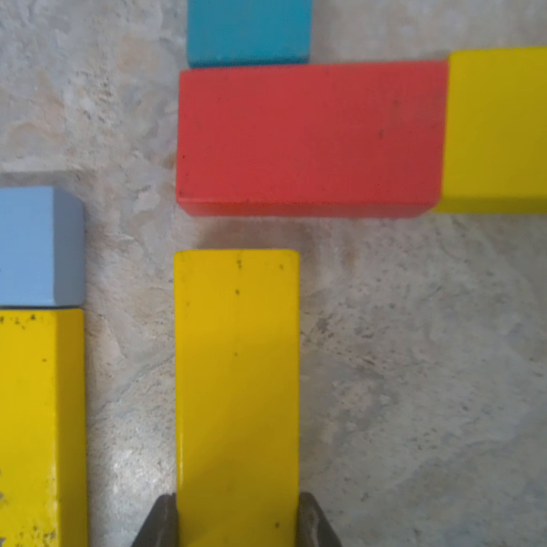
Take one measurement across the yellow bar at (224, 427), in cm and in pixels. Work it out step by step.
Actual size ≈ 2.8 cm
Edge pixels: (176, 427), (297, 427)
Size in pixels = 297 − 176 = 121 px
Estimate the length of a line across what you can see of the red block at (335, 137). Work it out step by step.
Actual size ≈ 6.1 cm
Edge pixels: (178, 136), (443, 139)
Size in pixels = √((443 − 178)² + (139 − 136)²) = 265 px
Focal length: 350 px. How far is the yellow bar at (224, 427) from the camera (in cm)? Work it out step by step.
Depth = focal length × actual size ÷ size in pixels = 350 × 2.8 ÷ 121 = 8.1 cm
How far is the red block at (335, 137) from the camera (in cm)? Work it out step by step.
Depth = focal length × actual size ÷ size in pixels = 350 × 6.1 ÷ 265 = 8.1 cm
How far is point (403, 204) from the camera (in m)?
0.081
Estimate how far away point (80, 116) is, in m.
0.103
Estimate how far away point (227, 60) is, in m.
0.085
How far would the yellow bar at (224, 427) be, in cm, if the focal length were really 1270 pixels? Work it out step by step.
Depth = focal length × actual size ÷ size in pixels = 1270 × 2.8 ÷ 121 = 29.4 cm
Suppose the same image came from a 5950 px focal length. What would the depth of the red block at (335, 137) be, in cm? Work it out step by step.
Depth = focal length × actual size ÷ size in pixels = 5950 × 6.1 ÷ 265 = 137.0 cm
